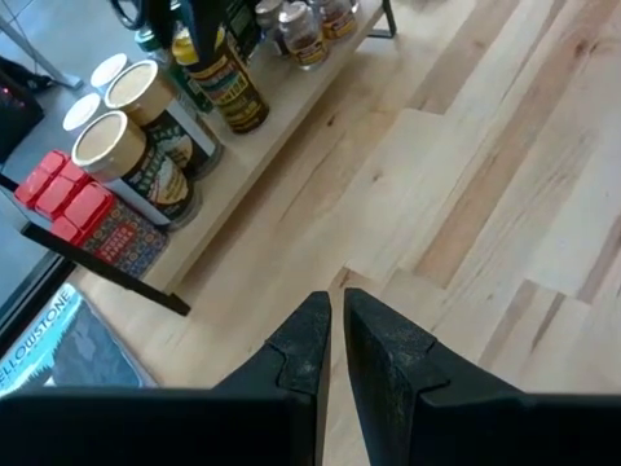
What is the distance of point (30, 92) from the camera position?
2.773 m

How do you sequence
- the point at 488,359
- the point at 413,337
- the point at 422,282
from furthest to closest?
the point at 422,282, the point at 488,359, the point at 413,337

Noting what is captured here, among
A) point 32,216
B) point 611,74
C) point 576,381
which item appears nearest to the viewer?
point 576,381

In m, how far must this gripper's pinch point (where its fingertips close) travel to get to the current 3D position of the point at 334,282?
0.262

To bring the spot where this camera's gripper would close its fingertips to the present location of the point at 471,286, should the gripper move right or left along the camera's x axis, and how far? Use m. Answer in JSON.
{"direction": "right", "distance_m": 0.117}

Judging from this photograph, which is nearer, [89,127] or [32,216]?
[89,127]

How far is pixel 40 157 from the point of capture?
8.222 ft

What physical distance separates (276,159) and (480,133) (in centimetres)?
21.2

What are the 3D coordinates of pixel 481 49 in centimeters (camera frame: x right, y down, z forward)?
(17.7, -19.0, 44.2)

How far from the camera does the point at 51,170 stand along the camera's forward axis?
40.7cm

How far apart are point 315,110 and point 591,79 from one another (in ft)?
0.880

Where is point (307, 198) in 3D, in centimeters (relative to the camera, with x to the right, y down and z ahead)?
(-0.4, -3.5, 43.0)

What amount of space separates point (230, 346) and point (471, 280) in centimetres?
21.3

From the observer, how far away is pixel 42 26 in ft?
11.796

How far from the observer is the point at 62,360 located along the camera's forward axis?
43.7 centimetres

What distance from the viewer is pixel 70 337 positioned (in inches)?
17.71

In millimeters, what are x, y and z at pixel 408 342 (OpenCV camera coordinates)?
(17, 19, 75)

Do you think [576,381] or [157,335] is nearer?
[576,381]

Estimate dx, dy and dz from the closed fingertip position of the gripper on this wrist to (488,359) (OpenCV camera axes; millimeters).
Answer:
(118, 68, 186)

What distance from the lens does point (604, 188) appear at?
324 millimetres

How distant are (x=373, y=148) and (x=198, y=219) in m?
0.190

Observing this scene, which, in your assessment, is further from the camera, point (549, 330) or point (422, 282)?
point (422, 282)

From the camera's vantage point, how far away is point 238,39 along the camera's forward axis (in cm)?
49.0

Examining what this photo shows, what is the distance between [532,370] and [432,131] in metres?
0.232

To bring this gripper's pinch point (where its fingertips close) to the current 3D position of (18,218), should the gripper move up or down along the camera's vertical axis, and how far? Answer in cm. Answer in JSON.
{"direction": "up", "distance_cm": 3.0}

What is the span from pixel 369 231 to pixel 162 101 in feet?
0.718

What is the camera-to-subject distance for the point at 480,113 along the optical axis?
402 mm
